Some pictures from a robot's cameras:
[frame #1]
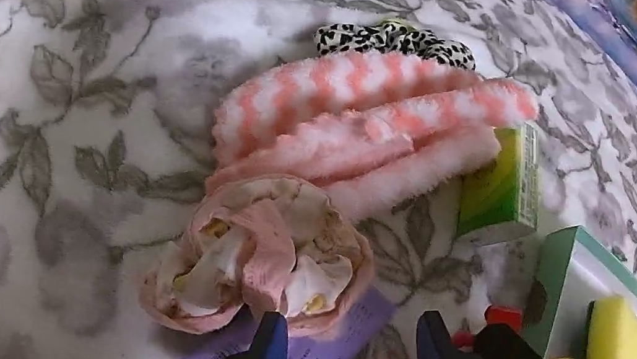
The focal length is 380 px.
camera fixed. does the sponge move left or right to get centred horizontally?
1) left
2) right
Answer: 1) left
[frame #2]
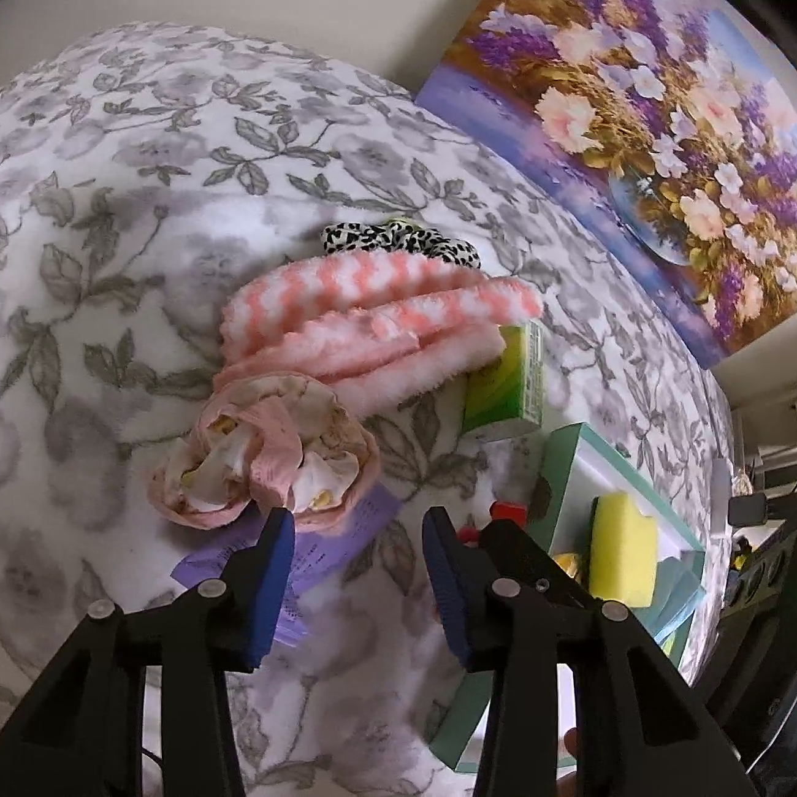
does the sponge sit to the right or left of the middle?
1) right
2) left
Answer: 1) right
